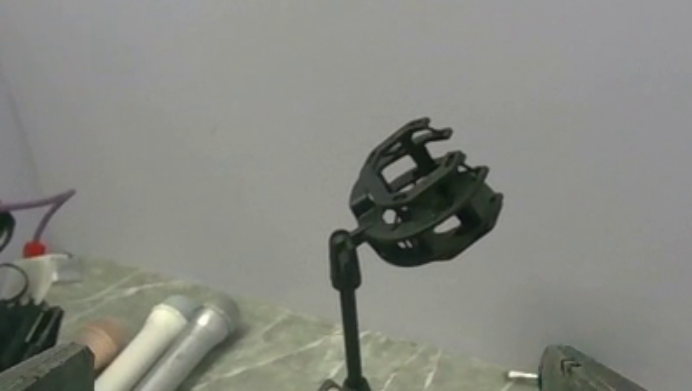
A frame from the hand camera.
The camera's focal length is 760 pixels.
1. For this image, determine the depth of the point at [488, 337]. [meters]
0.777 m
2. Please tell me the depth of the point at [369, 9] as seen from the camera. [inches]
26.7 in
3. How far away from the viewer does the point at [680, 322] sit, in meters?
0.667 m
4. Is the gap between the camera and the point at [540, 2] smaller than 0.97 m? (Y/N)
Y
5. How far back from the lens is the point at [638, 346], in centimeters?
69.7 cm
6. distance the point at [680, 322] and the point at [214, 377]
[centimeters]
46.5 cm
